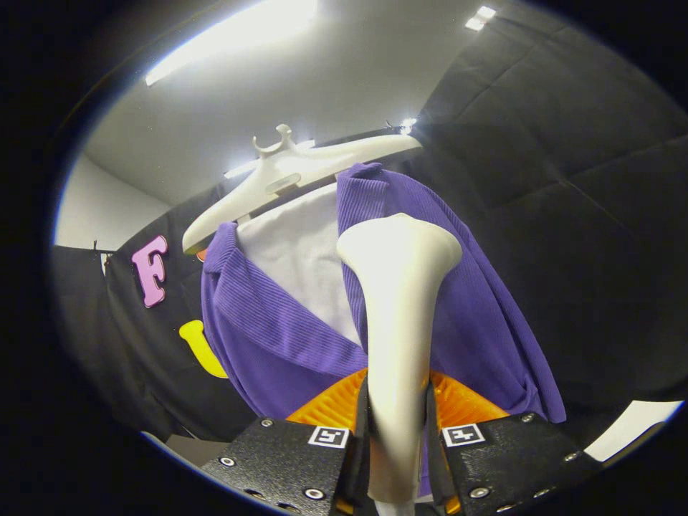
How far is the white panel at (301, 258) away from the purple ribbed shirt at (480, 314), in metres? Close to 0.176 m.
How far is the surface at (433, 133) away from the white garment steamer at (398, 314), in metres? Close to 0.943 m.
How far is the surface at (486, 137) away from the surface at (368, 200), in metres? Close to 0.611 m.
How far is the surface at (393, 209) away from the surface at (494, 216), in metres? Close to 0.616 m.
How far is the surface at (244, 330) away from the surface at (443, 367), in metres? Close to 0.185 m.
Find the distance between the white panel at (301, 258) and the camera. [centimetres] Its depth is about 23.0 cm.
